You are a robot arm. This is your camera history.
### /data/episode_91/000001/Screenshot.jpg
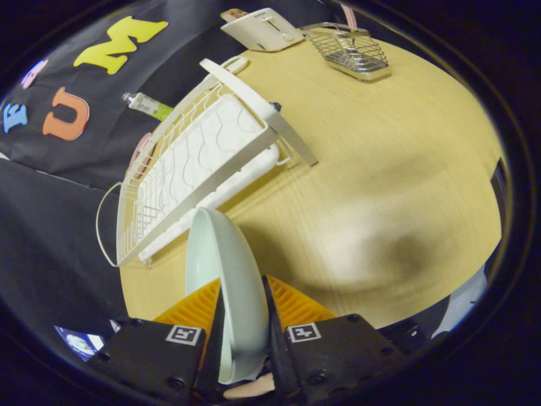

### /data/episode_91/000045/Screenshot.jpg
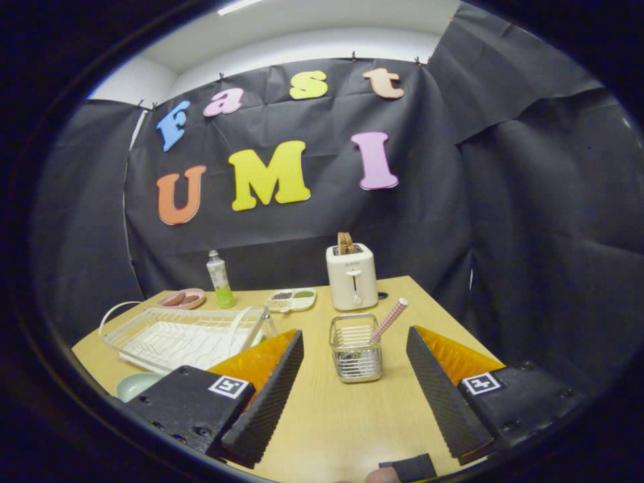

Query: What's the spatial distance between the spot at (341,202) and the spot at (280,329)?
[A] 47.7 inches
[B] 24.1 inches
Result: B
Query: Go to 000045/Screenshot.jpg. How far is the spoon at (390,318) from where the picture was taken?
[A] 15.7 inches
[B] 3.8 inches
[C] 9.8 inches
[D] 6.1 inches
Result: C
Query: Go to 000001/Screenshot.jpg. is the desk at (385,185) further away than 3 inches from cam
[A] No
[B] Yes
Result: B
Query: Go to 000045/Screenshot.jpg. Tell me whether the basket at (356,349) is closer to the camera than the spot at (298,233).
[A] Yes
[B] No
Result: A
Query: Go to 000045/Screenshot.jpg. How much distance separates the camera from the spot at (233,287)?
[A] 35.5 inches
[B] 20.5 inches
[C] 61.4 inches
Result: A
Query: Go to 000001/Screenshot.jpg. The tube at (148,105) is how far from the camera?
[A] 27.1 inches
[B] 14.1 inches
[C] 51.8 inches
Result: B
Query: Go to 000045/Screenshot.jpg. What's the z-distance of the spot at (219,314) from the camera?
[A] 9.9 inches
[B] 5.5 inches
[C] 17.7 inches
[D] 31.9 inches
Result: C
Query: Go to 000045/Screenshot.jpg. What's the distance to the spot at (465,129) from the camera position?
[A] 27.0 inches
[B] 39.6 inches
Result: A
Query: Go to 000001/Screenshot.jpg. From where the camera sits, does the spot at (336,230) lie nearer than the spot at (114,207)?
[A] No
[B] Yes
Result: B
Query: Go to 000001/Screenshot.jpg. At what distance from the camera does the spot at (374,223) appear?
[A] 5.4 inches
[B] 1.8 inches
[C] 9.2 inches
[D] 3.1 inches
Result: A
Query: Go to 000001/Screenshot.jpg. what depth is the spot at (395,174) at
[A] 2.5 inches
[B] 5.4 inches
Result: B
